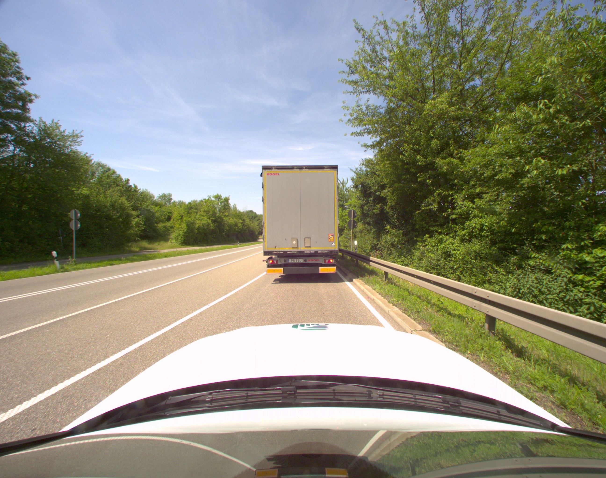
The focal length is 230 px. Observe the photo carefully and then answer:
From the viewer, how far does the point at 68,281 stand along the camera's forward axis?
8.56 meters

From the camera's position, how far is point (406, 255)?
36.8 ft

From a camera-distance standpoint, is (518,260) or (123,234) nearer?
(518,260)

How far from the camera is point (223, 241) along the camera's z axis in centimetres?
6028

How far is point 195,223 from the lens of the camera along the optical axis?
141ft

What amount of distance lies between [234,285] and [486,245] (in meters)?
7.50

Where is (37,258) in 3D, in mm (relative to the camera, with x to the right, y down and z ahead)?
(-19881, 1552, 16700)

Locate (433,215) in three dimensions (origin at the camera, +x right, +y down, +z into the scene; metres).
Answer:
(5.97, -1.05, 10.73)

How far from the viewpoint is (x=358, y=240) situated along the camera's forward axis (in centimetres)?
1892

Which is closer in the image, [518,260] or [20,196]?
[518,260]

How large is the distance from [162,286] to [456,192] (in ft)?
34.6

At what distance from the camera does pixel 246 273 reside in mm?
9890

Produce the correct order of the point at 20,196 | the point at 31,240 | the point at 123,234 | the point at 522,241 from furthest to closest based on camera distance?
the point at 123,234 > the point at 31,240 > the point at 20,196 > the point at 522,241

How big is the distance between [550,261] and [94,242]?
31736mm

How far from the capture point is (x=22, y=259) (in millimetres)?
15904

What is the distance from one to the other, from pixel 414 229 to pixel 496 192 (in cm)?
740

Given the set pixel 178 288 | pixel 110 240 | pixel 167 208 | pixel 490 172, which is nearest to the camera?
pixel 490 172

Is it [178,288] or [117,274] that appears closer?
[178,288]

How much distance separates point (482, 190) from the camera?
688cm

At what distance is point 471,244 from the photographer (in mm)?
6576

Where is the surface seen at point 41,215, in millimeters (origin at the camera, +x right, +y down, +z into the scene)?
(-23679, -1921, 20176)

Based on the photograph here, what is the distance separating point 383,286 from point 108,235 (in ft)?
98.5

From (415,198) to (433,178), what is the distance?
2.01m
